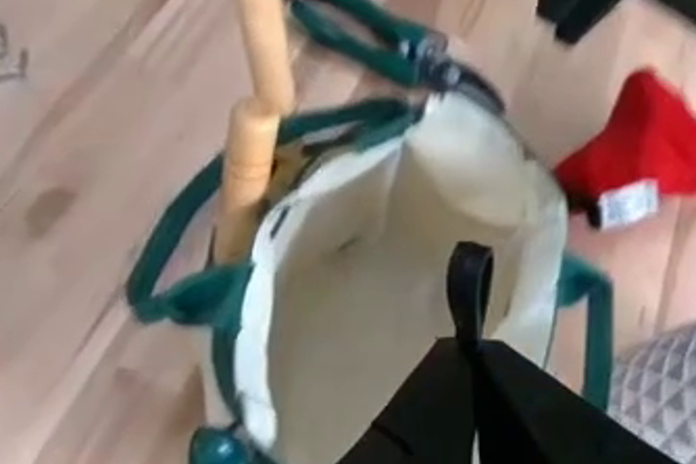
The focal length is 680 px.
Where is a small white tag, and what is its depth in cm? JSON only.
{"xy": [628, 204], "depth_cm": 43.9}
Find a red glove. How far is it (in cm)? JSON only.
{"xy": [651, 146], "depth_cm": 46.1}
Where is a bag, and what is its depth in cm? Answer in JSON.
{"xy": [324, 313], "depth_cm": 39.8}
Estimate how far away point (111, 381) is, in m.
0.34
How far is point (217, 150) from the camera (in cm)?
41.1
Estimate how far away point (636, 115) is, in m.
0.47
